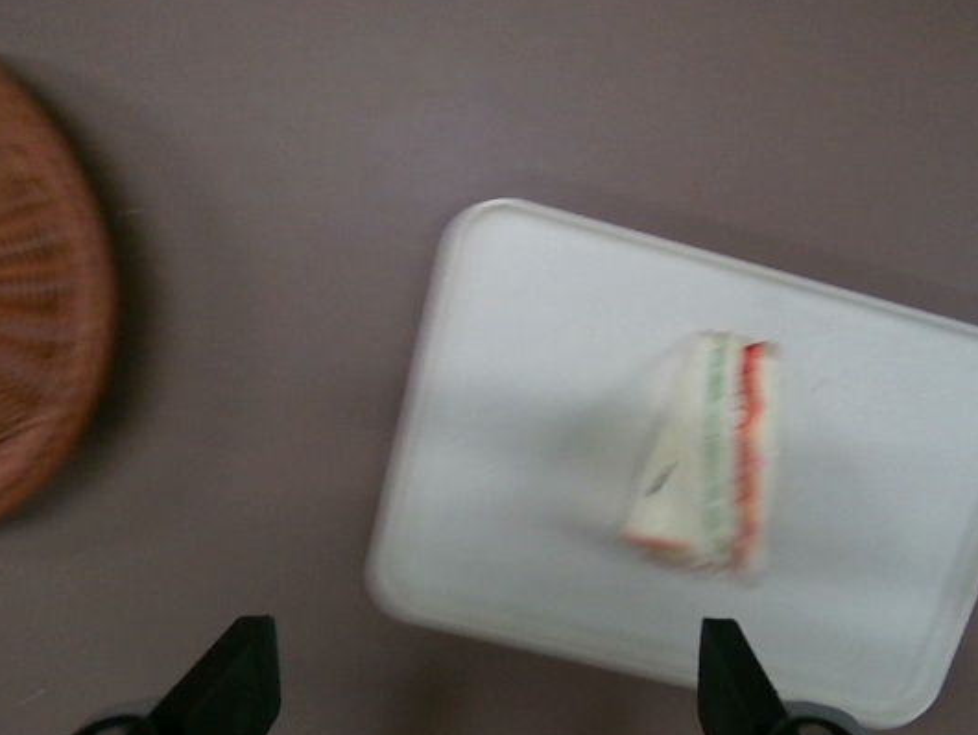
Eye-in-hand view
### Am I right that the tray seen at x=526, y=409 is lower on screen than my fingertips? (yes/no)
no

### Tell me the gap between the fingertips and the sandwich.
30.3 cm

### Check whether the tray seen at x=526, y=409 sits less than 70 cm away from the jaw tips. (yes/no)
yes

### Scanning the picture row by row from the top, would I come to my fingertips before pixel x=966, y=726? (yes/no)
yes

